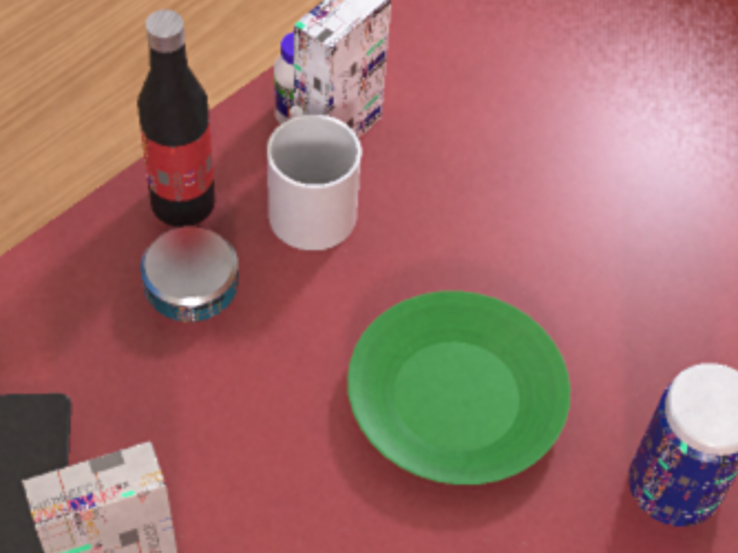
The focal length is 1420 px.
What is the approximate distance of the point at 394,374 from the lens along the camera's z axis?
122.1 cm

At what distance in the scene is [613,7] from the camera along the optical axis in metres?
1.488

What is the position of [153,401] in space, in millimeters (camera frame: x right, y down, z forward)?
(-183, 106, 1201)

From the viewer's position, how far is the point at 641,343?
4.125ft

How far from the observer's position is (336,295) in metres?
1.271

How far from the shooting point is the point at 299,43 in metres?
1.242

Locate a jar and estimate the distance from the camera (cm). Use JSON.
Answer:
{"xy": [697, 445], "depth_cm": 105.2}

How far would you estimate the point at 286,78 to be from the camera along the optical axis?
1322 mm

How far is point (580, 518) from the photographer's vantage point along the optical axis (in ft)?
3.802

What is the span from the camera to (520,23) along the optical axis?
147.0cm
